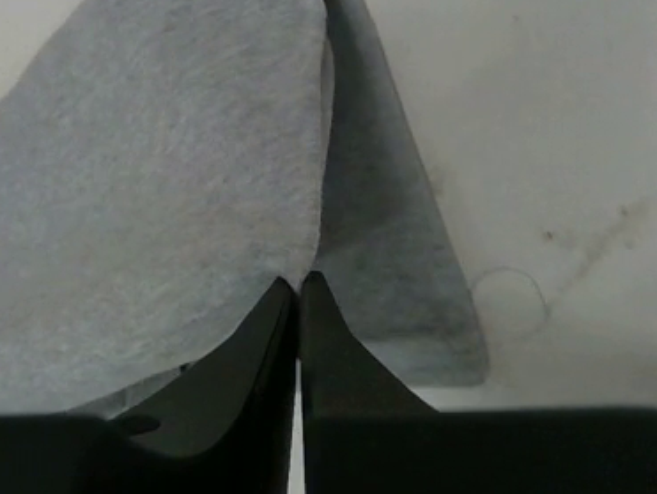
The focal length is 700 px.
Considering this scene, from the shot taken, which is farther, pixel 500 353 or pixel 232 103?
pixel 232 103

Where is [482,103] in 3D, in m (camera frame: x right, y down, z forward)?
(0.041, -0.038, 0.182)

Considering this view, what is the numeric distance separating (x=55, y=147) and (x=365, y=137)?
183 millimetres

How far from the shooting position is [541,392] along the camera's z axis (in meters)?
0.184

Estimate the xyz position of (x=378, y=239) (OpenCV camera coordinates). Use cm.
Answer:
(1.5, -0.2, 21.0)

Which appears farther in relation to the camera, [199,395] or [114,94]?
[114,94]

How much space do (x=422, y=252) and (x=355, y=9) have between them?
75 mm

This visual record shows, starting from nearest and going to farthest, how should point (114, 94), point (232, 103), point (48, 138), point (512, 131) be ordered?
point (512, 131)
point (232, 103)
point (114, 94)
point (48, 138)

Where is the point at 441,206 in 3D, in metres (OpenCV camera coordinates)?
(0.032, -0.012, 0.196)

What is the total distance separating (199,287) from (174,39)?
0.093 meters

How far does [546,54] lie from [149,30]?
0.163 meters

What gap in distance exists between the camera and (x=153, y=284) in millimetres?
271

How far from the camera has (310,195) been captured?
21.8cm

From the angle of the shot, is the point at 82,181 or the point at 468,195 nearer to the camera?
the point at 468,195

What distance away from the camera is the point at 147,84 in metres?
0.271

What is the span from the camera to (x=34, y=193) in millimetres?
340

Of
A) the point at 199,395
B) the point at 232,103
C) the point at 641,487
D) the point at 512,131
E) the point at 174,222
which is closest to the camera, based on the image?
the point at 641,487

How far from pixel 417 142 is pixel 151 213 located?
12.2cm

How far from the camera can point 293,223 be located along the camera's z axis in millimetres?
223

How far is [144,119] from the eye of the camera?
274mm

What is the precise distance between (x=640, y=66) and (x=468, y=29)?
0.046 metres

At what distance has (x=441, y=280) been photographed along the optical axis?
0.198 metres

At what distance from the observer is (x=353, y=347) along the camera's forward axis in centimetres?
10.2
